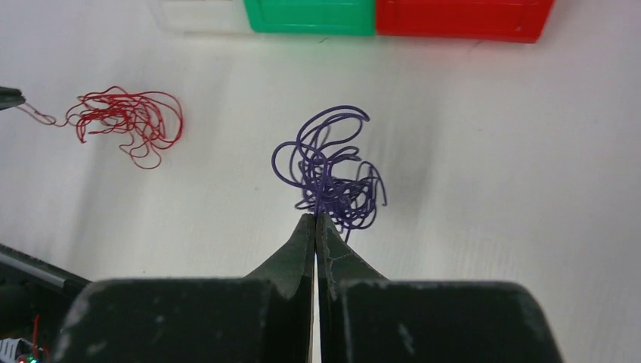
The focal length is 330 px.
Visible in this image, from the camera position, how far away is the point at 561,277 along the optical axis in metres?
0.236

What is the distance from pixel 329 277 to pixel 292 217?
23.4cm

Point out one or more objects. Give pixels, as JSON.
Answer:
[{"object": "dark blue-purple cable", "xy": [332, 170]}]

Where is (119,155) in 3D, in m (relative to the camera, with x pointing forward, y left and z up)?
(0.393, 0.241, 0.033)

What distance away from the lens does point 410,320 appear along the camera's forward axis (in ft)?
0.104

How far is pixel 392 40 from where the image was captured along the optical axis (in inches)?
11.66

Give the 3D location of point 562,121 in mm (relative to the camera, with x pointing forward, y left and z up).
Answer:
(246, -185, 47)

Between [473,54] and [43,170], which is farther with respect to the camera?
[43,170]

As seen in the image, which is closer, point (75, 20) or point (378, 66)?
point (378, 66)

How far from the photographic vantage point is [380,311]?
3.2 cm

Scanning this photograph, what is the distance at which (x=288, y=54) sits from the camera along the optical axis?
33.1cm

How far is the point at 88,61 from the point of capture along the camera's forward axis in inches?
16.93

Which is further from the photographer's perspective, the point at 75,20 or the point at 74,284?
the point at 75,20

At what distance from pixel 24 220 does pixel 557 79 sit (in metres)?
0.628

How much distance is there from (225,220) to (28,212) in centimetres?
31.6

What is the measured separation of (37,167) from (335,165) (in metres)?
0.424

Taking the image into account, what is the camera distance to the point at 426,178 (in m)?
0.274

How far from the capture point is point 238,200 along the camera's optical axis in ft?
1.088
